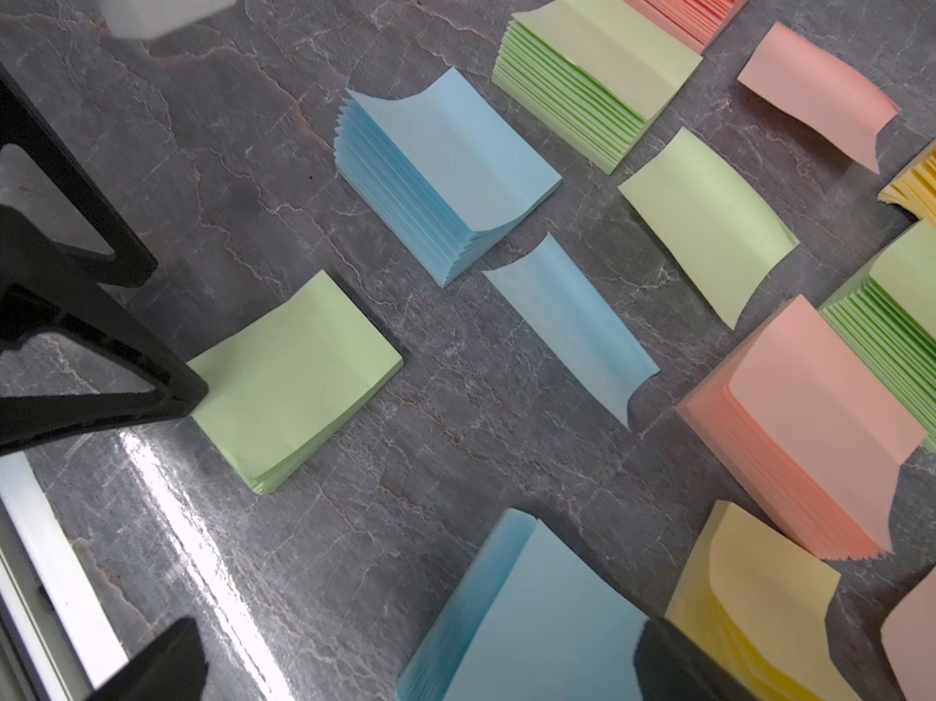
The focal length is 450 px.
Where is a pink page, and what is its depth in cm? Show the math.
Pixel: (792, 73)
Opposite edges: (756, 48), (878, 131)
Size in pixels = √((878 - 756)² + (131 - 48)²) = 148 px
Real size ≈ 7.7 cm
Distance from the camera = focal length × real size / size in pixels = 450 × 7.7 / 148 = 23.4 cm
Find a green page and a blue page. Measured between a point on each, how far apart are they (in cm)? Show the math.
Green page: pixel (721, 229), depth ≈ 22.6 cm
Blue page: pixel (543, 285), depth ≈ 21.6 cm
Difference in the image plane ≈ 9.6 cm
Depth difference = 22.6 - 21.6 = 1.0 cm
Straight-line distance = √(difference in the image plane² + depth difference²) = √(9.6² + 1.0²) = 9.7 cm
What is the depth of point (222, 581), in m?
0.182
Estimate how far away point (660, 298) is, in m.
0.219
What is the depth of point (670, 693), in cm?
8.7
